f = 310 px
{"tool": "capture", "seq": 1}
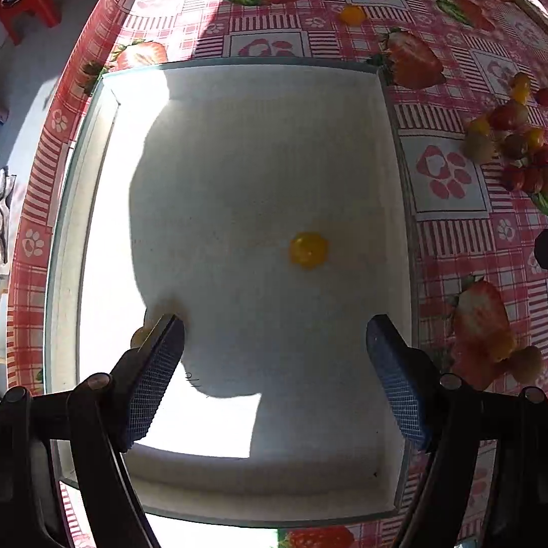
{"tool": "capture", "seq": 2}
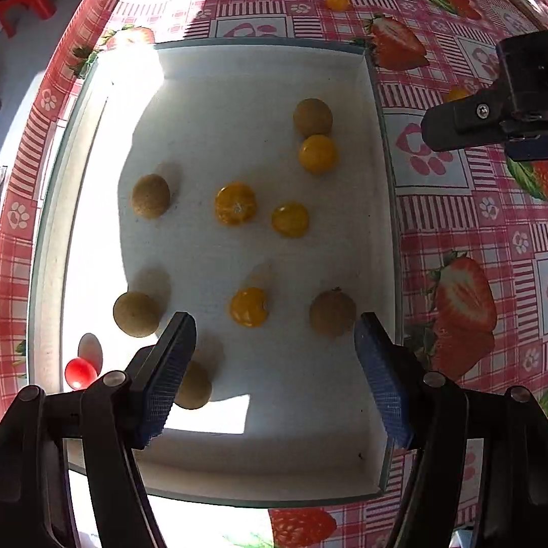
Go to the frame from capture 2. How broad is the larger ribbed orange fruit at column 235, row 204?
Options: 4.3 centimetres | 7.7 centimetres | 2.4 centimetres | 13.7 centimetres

2.4 centimetres

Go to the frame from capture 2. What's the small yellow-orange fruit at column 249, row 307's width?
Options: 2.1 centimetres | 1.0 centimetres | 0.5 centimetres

2.1 centimetres

